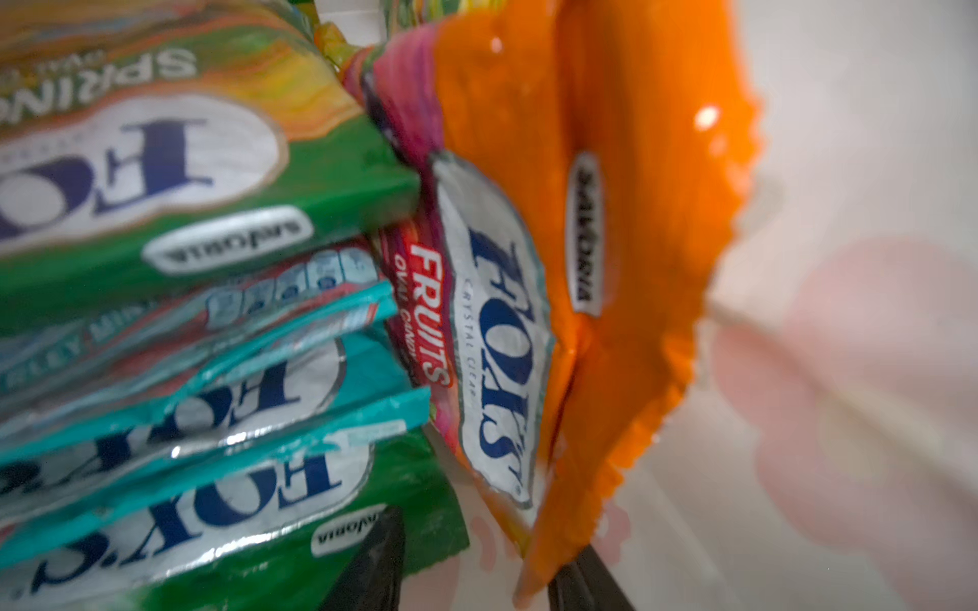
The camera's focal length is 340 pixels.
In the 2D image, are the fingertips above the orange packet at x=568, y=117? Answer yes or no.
No.
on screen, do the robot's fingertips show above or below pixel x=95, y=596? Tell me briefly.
In the 2D image, the robot's fingertips are above pixel x=95, y=596.
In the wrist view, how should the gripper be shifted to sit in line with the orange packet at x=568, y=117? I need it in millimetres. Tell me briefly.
Shift it 16 mm right and 91 mm up.
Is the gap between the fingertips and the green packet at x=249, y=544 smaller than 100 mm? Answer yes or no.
yes
